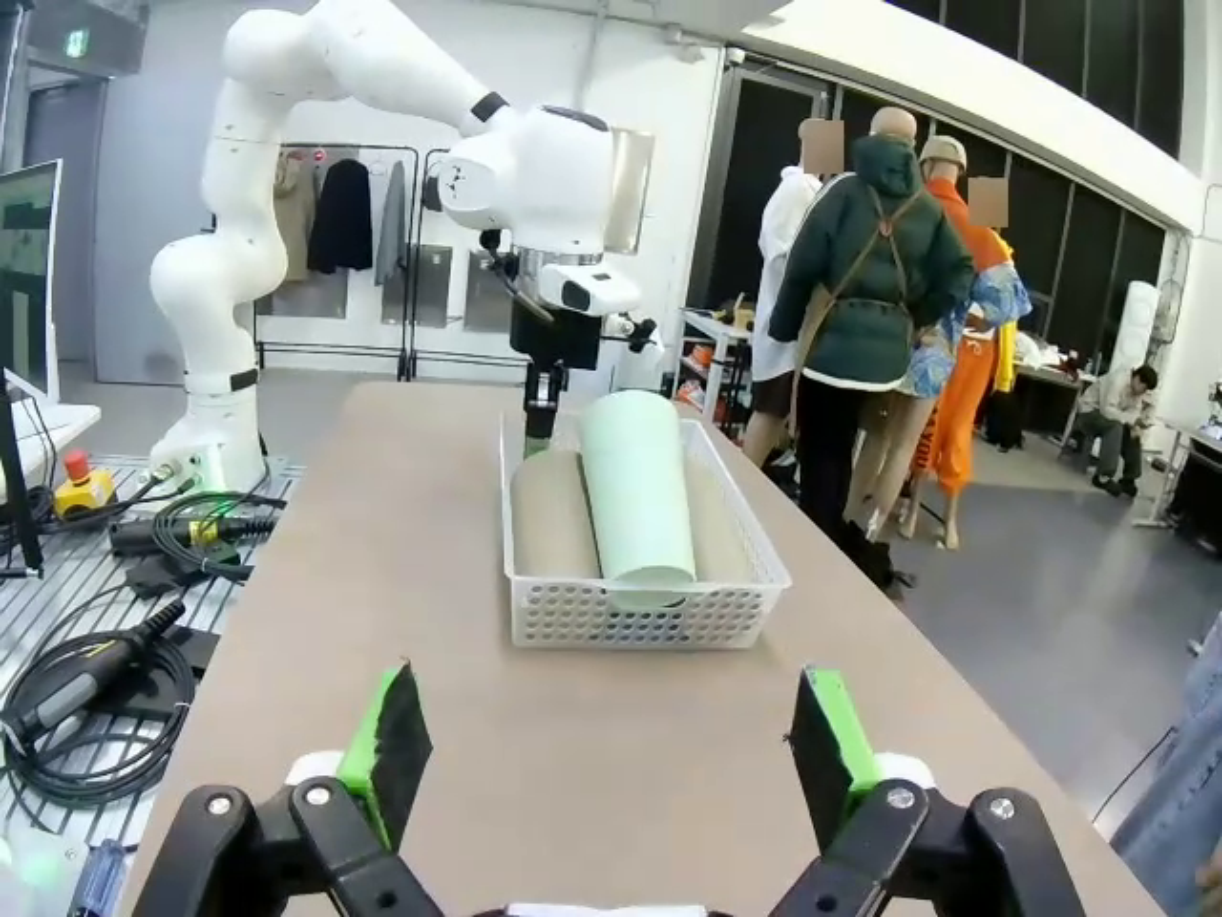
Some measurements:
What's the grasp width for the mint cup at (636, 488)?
~7.5 cm
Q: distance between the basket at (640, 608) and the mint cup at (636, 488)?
~8.8 cm
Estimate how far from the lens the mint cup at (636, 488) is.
~50.8 cm
